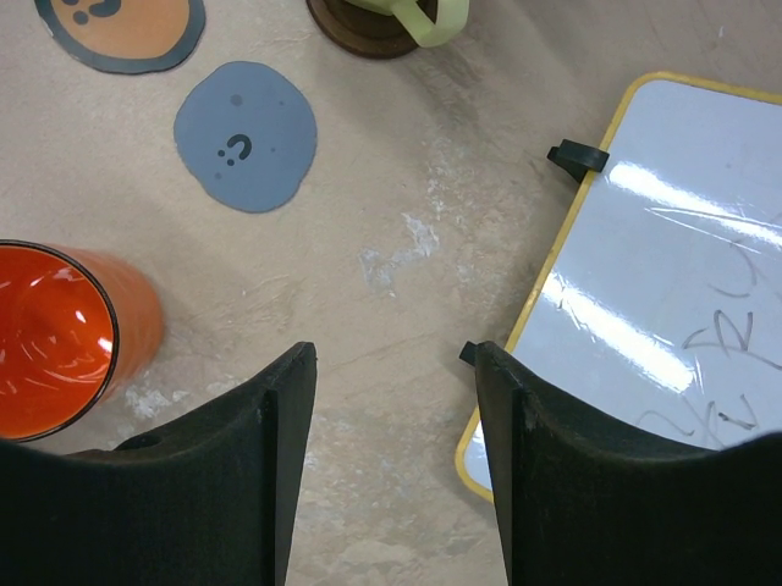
Were the yellow mug at (428, 33) swapped with the red-orange cup at (80, 311), would the yellow mug at (428, 33) move toward the right side of the frame?
Answer:
no
The red-orange cup at (80, 311) sits toward which compass direction, east or west, if this photo was taken with the camera level and looking north?
Answer:
west
Cropping in from just one edge, from which edge, bottom or top, would the red-orange cup at (80, 311) survive longer than the yellow mug at (428, 33)?
Answer:
top
Would turning the camera left swing it toward or away from the orange-brown coaster at (113, 36)?
Answer:
toward
